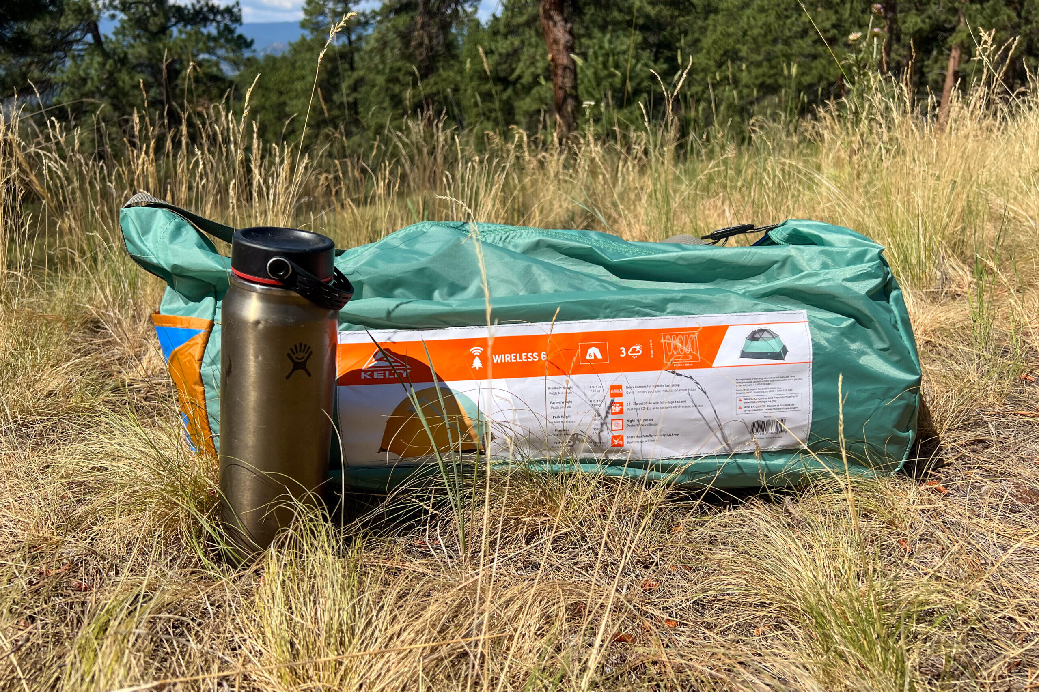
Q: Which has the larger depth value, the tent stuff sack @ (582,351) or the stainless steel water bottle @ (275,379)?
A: the tent stuff sack
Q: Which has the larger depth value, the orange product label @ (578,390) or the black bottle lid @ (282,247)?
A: the orange product label
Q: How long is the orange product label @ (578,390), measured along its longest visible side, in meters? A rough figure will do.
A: 0.40 meters
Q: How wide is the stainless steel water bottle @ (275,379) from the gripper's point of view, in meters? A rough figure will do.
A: 0.08 meters
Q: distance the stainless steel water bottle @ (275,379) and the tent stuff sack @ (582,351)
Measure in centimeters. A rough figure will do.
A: 26 centimeters
